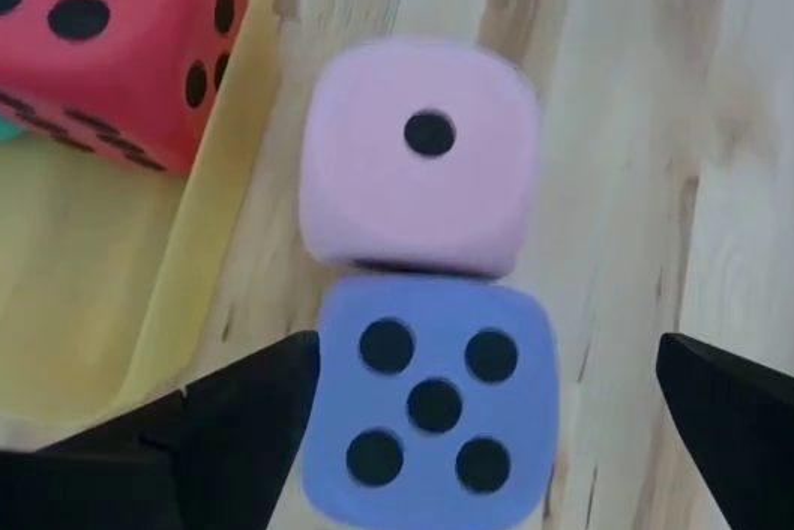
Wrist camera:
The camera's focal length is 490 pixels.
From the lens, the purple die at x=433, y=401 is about 14.8 cm away.
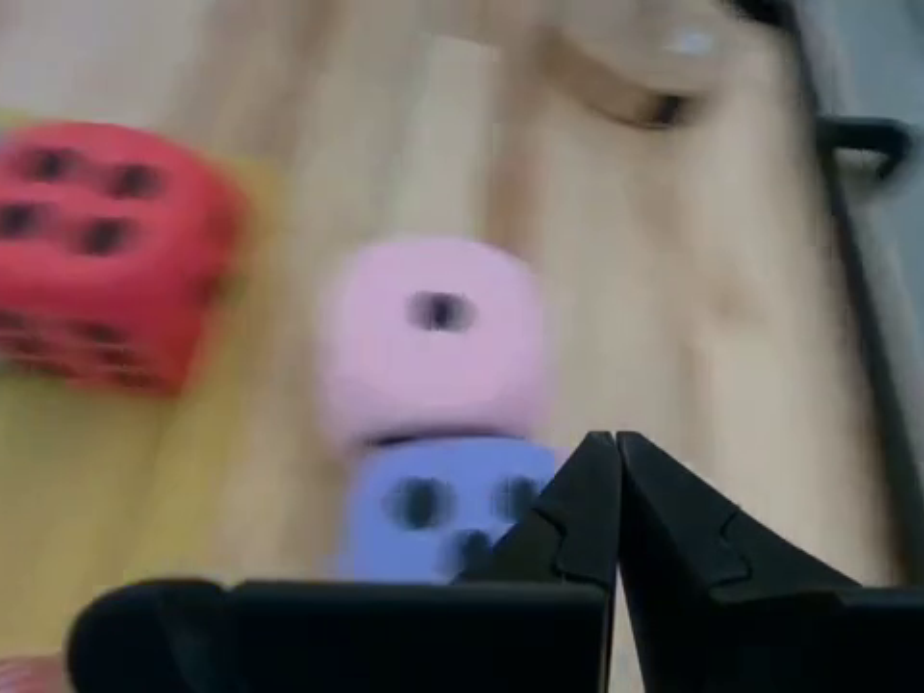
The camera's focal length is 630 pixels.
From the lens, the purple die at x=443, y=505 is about 19.6 cm away.
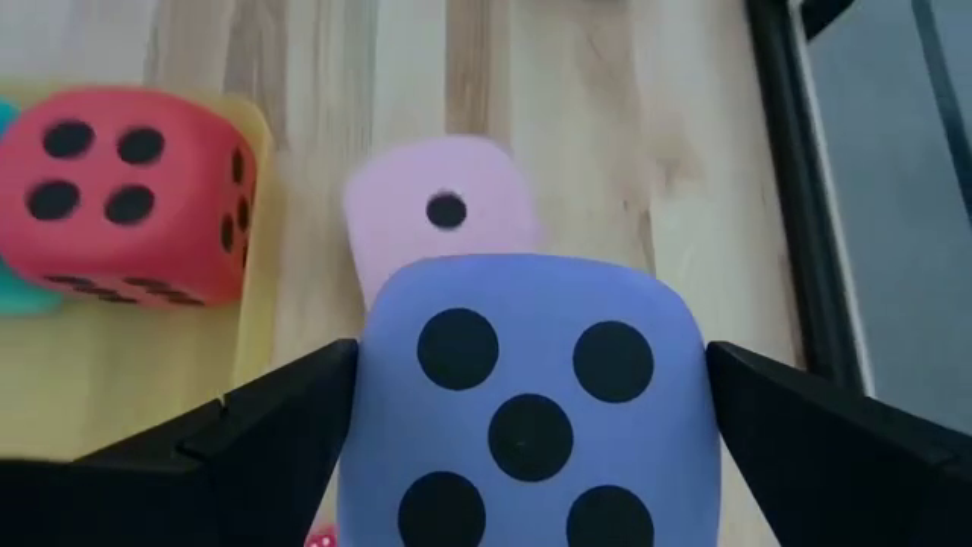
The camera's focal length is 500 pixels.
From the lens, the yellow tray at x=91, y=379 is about 24.2 cm away.
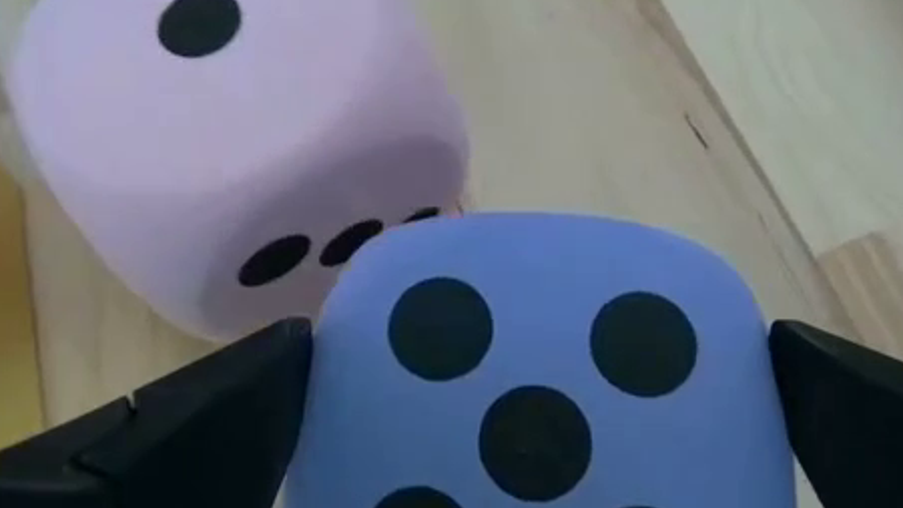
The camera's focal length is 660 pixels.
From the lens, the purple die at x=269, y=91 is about 12.4 cm away.
